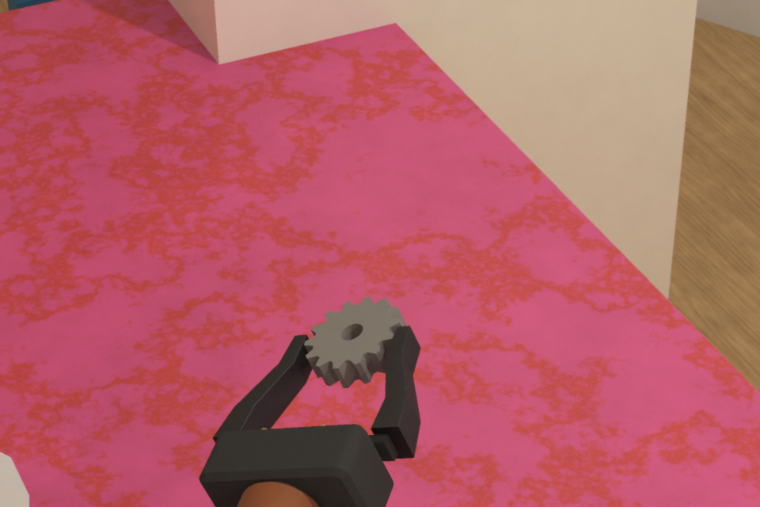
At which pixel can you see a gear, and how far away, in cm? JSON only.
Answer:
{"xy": [353, 341], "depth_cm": 98.4}

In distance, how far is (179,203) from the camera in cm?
136.0

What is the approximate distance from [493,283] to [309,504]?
1.344 ft

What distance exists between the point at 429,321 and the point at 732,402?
0.684 feet

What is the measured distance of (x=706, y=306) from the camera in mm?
2562

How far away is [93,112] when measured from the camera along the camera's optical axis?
1.466 meters

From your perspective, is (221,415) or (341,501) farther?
(221,415)

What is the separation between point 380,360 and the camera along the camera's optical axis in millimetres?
972

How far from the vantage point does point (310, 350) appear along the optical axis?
0.999m

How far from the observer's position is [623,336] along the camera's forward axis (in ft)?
4.023

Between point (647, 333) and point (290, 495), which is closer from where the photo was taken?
point (290, 495)

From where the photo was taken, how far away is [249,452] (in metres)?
0.918

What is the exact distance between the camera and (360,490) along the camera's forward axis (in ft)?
2.933

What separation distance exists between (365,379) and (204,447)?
0.202 meters

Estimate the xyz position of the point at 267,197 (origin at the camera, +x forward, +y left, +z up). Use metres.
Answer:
(1.365, 0.082, 0.041)

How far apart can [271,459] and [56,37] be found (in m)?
0.750

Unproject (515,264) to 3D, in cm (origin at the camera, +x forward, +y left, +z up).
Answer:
(129.3, -9.5, -0.8)

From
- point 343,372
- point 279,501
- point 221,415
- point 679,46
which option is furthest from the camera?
point 679,46
